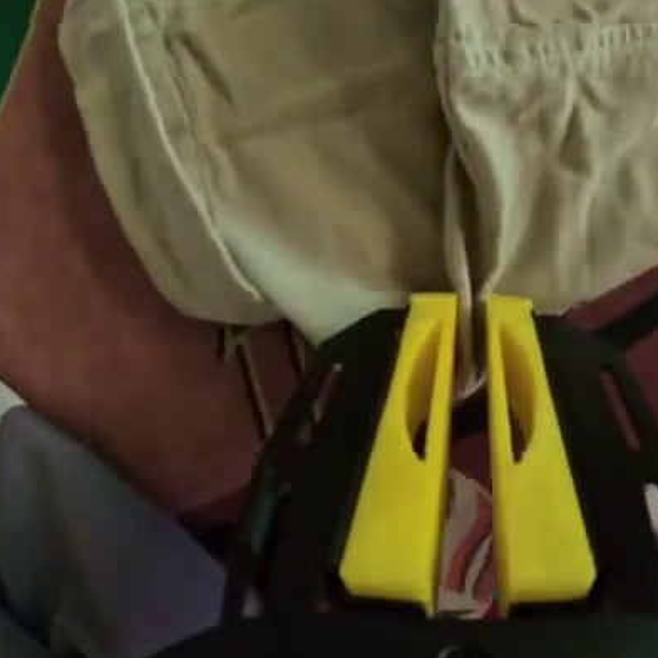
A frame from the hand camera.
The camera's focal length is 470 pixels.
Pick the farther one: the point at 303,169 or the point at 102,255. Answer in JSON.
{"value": "point at 102,255"}
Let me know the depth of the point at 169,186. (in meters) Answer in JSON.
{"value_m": 0.166}
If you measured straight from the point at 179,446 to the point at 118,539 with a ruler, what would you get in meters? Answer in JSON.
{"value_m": 0.056}
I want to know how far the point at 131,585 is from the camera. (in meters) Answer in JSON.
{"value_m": 0.209}
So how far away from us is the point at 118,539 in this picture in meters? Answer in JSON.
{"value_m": 0.212}
